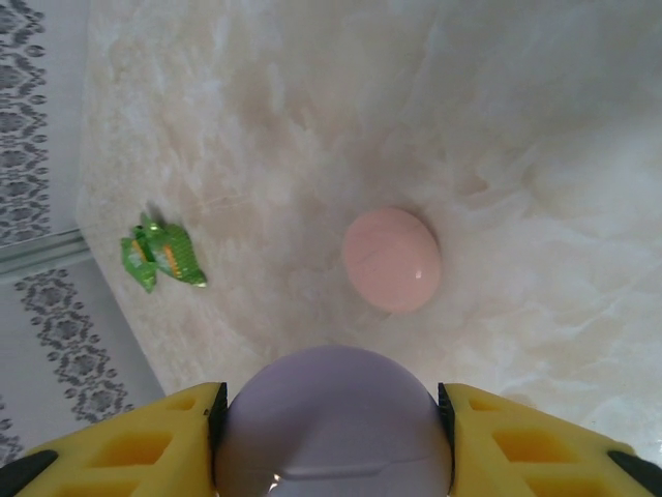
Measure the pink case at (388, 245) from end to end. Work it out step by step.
True span ≈ 4.7 cm
Edge pixels: (377, 210), (408, 310)
Span in pixels = sqrt((408 - 377)^2 + (310 - 210)^2) = 105 px
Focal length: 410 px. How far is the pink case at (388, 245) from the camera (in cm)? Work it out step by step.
Depth = focal length * true span / span in pixels = 410 * 4.7 / 105 = 18.4 cm
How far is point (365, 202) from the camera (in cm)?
20.3
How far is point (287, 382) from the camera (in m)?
0.080
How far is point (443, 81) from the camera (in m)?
0.155
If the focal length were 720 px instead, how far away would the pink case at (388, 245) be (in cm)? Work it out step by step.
Depth = focal length * true span / span in pixels = 720 * 4.7 / 105 = 32.2 cm
